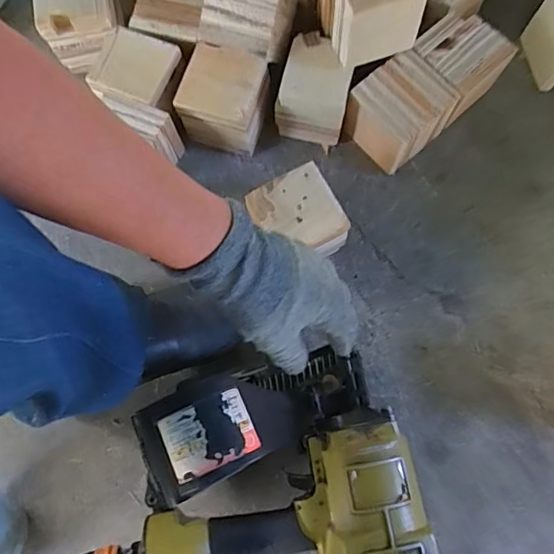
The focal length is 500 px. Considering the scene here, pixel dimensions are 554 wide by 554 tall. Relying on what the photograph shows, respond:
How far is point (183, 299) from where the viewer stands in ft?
1.996

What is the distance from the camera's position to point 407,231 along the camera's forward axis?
2.220 ft

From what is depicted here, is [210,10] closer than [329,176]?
Yes

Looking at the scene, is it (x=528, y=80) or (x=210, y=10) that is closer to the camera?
(x=210, y=10)

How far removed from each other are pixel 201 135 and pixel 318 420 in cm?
40.1

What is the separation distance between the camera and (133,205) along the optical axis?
0.988ft

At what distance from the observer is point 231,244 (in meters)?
0.341

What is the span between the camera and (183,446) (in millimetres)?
494

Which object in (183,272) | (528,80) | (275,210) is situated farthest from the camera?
(528,80)

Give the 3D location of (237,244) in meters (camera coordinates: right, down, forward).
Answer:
(-0.027, -0.022, 0.345)

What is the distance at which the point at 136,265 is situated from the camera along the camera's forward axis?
648mm

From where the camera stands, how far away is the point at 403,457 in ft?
1.702

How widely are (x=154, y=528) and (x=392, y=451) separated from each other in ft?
0.854

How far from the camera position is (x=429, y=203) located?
27.11 inches

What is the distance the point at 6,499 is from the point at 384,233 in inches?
22.63

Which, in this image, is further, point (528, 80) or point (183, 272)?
point (528, 80)

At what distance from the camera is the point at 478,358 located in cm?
63.1

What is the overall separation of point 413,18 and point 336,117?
13.9 centimetres

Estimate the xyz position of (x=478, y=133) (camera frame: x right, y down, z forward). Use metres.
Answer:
(0.285, -0.202, 0.710)

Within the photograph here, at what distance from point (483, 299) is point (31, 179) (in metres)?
0.557

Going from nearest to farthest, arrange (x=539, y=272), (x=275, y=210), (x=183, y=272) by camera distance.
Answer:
1. (x=183, y=272)
2. (x=275, y=210)
3. (x=539, y=272)

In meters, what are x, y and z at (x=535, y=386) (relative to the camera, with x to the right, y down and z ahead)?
(0.319, 0.135, 0.620)

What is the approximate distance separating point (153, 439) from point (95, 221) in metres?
0.296
